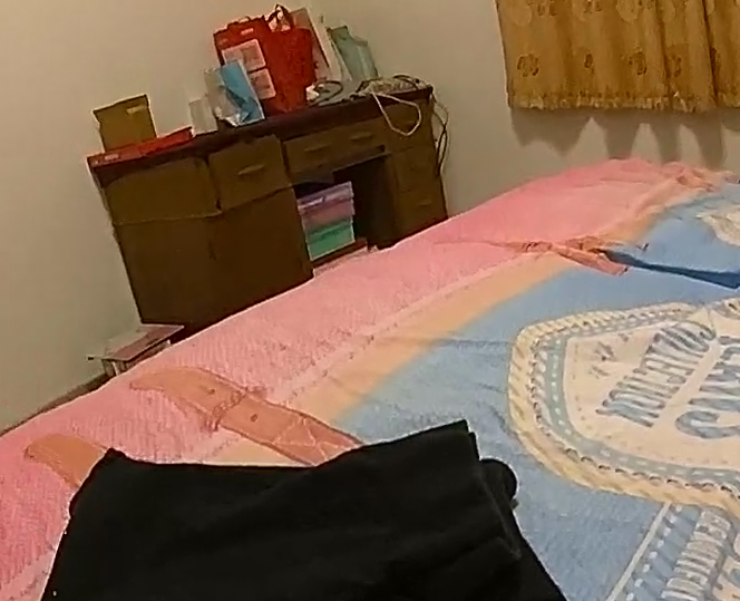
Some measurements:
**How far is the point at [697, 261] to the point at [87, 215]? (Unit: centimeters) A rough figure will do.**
Straight line: 196 centimeters.

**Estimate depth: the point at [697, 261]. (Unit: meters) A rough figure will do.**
The point at [697, 261] sits about 0.78 meters away.

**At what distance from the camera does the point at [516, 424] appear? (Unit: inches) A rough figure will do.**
Roughly 19 inches.

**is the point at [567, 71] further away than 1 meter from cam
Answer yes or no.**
Yes

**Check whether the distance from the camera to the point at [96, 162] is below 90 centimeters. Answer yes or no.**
No

